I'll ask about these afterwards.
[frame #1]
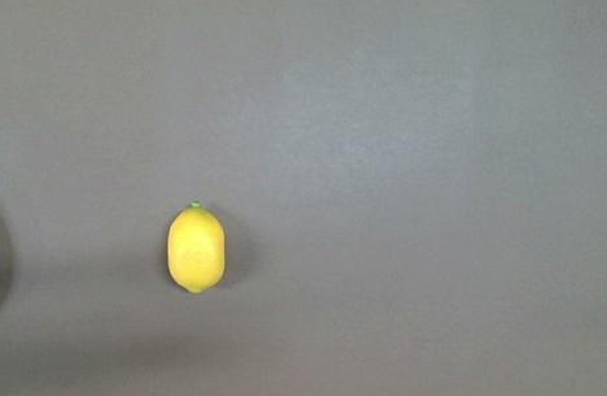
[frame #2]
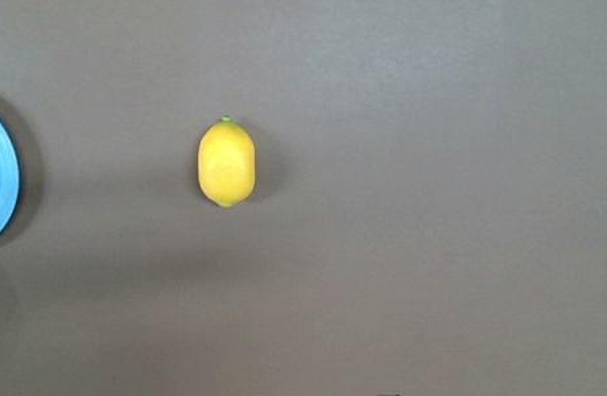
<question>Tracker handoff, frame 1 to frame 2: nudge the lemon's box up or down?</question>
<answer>up</answer>
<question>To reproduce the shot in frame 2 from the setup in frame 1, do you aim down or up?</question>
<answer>down</answer>
